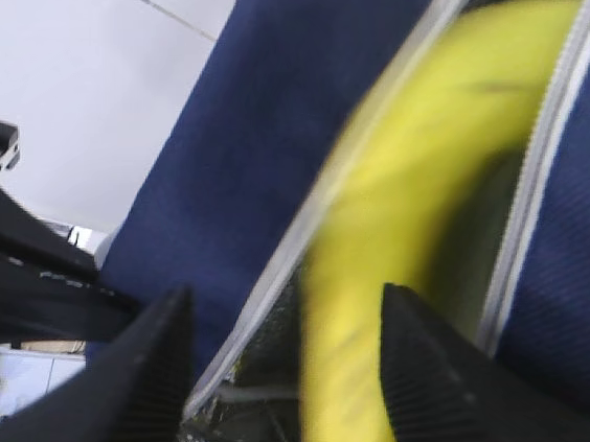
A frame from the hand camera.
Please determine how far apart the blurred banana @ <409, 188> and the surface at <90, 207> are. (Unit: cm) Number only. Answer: 67.0
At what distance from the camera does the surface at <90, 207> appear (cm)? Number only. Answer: 72.2
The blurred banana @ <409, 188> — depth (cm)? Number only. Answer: 13.2
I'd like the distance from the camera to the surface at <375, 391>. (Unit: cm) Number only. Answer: 12.2
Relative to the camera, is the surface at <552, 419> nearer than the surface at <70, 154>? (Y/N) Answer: Y
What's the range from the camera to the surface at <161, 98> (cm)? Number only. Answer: 70.6
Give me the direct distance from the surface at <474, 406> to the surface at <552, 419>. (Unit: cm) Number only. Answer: 1.0
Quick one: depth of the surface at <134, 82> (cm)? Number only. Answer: 67.7
